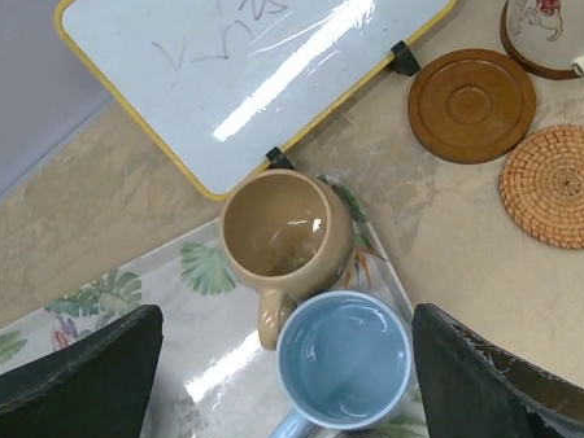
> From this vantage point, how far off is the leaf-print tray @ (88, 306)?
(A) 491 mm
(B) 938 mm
A
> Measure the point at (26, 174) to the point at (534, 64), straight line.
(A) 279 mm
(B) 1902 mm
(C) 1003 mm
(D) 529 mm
D
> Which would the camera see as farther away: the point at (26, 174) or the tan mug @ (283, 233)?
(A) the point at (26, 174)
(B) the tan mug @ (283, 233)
A
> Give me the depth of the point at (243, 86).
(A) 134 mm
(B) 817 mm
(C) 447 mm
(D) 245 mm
C
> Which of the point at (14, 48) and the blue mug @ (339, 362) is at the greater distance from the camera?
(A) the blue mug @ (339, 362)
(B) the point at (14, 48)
B
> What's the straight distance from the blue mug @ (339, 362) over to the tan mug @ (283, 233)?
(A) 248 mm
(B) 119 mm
B
